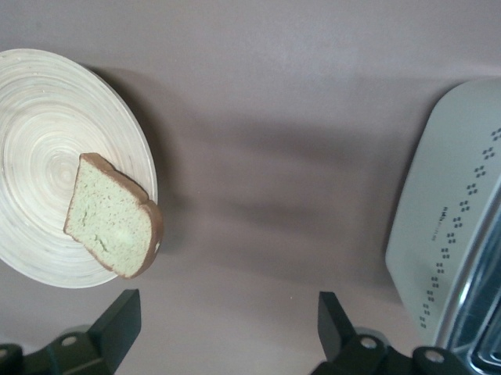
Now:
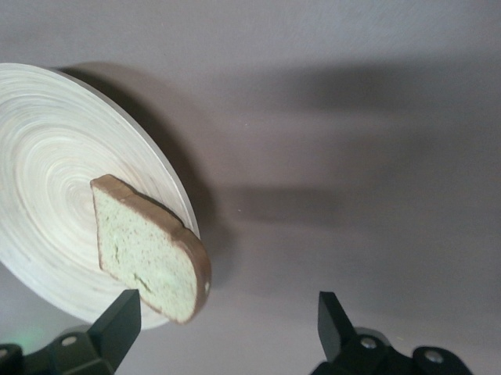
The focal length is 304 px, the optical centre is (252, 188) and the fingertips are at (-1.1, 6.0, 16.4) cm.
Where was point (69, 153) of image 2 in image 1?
[64, 127]
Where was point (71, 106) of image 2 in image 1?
[81, 91]
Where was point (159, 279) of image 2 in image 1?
[118, 238]
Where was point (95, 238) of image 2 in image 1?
[66, 203]
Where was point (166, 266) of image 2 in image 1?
[128, 226]
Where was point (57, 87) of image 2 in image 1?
[77, 75]
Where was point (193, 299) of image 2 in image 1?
[144, 254]
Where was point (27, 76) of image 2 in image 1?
[56, 63]
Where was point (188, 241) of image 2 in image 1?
[151, 205]
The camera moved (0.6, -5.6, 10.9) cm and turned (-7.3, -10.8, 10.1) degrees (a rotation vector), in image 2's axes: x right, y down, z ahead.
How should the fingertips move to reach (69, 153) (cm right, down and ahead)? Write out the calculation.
Match in image 1: (64, 127)
Lens distortion: small
Without the rotation = (64, 127) rotated by (7.3, 10.8, -10.1) degrees = (122, 121)
Shift in x = 122 - 69 = 53 px
Pixels from centre = 122 - 252 = -130 px
Depth = (focal length × move right - pixels from centre × move ahead) / shift = (304 × 0.6 - (-130) × 10.9) / 53 = (182.4 - (-1417)) / 53 = 1599.4 / 53 = 30.2 cm
Right of the camera ≈ -18.4 cm
Down from the camera ≈ -3.6 cm
Offset = (right, down, depth) - fingertips = (-18.4, -3.6, 30.2) - (-1.1, 6.0, 16.4) = (-17.3, -9.6, 13.8) cm
Between the fingers? no
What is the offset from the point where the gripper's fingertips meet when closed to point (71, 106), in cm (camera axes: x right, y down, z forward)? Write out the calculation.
Match in image 1: (81, 91)
Lens distortion: small
Without the rotation = (81, 91) rotated by (7.3, 10.8, -10.1) degrees = (128, 83)
Shift in x = 128 - 71 = 57 px
Pixels from centre = 128 - 252 = -124 px
Depth = (focal length × move right - pixels from centre × move ahead) / shift = (304 × 0.6 - (-124) × 10.9) / 57 = (182.4 - (-1351.6)) / 57 = 1534 / 57 = 26.9 cm
Right of the camera ≈ -16.2 cm
Down from the camera ≈ -7.3 cm
Offset = (right, down, depth) - fingertips = (-16.2, -7.3, 26.9) - (-1.1, 6.0, 16.4) = (-15.1, -13.3, 10.5) cm
Between the fingers? no
